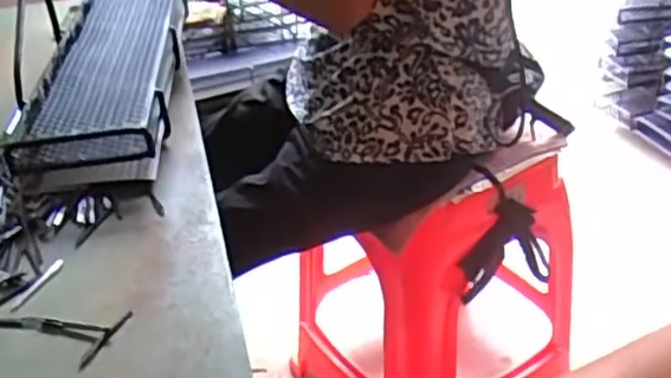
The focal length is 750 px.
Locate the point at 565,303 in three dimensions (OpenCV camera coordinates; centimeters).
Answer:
(36.0, 18.0, 120.0)

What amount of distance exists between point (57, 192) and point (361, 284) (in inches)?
27.78

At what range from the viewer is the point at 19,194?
763 mm

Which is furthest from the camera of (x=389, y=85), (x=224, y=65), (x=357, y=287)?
(x=224, y=65)

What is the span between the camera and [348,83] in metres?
0.937

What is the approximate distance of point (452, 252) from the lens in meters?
1.012

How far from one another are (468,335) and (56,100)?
3.039ft

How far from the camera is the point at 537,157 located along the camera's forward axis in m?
1.055

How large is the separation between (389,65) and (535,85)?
28.6cm

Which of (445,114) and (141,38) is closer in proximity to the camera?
(445,114)

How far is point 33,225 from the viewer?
719 millimetres

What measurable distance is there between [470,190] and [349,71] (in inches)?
8.76

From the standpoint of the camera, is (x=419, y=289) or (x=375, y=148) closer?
(x=375, y=148)

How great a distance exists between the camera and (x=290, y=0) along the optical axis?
0.902m

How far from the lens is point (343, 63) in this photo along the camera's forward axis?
0.954m

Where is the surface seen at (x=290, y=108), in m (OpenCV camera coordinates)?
(-0.066, -0.117, 1.091)

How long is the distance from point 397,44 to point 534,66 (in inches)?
10.98

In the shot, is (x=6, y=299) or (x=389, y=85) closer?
(x=6, y=299)

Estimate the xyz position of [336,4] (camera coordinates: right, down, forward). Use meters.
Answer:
(0.001, -0.221, 0.898)

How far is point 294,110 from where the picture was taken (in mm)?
1072

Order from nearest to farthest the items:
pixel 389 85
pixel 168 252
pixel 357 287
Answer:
pixel 168 252 < pixel 389 85 < pixel 357 287

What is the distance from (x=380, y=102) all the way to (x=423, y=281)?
0.877 feet

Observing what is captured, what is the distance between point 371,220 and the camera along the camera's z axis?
953mm
